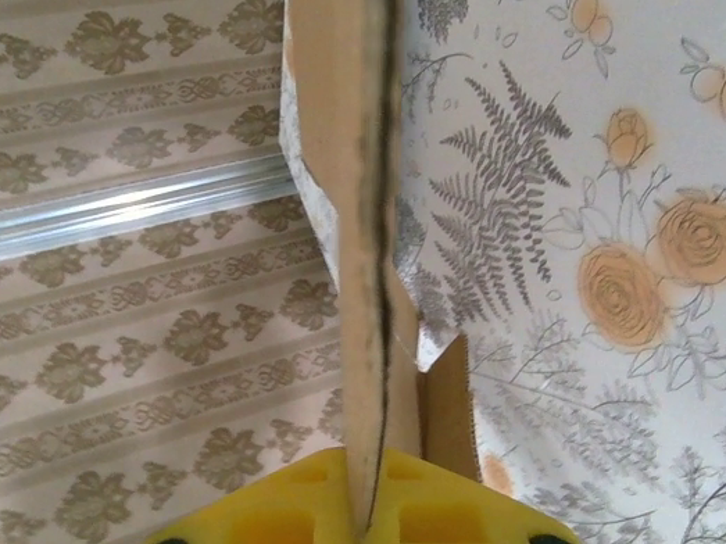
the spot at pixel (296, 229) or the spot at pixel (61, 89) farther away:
spot at pixel (296, 229)
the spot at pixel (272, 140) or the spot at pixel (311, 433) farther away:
spot at pixel (272, 140)
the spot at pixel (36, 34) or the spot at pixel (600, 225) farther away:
spot at pixel (36, 34)
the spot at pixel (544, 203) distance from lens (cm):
22.4
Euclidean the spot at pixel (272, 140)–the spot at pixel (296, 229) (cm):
11.5
